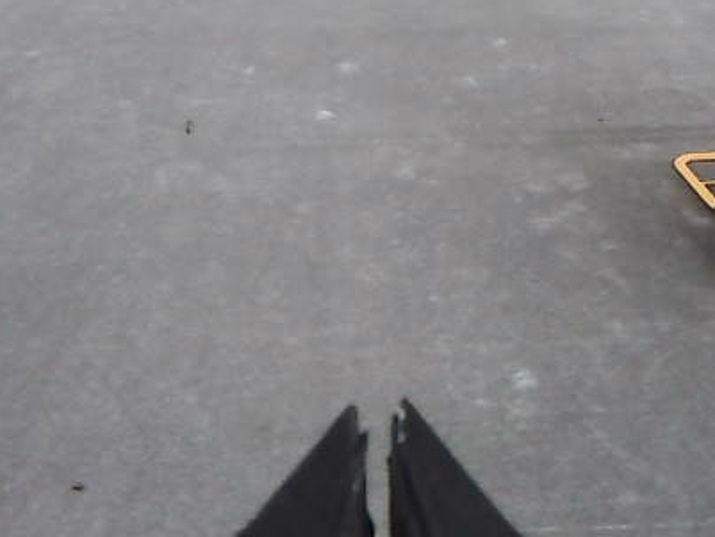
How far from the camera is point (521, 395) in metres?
0.28

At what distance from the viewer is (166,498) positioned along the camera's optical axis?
251 mm

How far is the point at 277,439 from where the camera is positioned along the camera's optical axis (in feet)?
0.88

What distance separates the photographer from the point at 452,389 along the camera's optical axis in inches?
11.32

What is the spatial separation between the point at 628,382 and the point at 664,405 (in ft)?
0.05

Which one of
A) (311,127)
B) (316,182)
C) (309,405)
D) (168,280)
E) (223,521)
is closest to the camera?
(223,521)

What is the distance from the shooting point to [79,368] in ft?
0.98

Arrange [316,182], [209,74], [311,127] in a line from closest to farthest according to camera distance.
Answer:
[316,182], [311,127], [209,74]

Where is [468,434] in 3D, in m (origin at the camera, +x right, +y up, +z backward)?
(0.037, -0.055, -0.271)

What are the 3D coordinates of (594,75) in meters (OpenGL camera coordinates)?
(0.152, 0.124, -0.514)

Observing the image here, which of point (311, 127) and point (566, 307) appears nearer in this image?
point (566, 307)

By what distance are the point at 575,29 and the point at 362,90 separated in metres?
0.19

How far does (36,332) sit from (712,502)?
24.4 cm

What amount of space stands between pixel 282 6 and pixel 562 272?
0.38 meters

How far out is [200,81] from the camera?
51.0 centimetres

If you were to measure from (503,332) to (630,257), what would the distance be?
80 millimetres

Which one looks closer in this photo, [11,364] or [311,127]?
[11,364]

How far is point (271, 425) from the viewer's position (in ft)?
0.90

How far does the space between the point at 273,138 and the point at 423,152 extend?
3.29 inches

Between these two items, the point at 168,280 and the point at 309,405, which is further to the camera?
the point at 168,280

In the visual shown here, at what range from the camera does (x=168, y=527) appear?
24.3 centimetres

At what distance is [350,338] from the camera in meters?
0.31

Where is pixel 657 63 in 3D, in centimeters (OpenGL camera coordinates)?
(19.9, 13.6, -53.1)
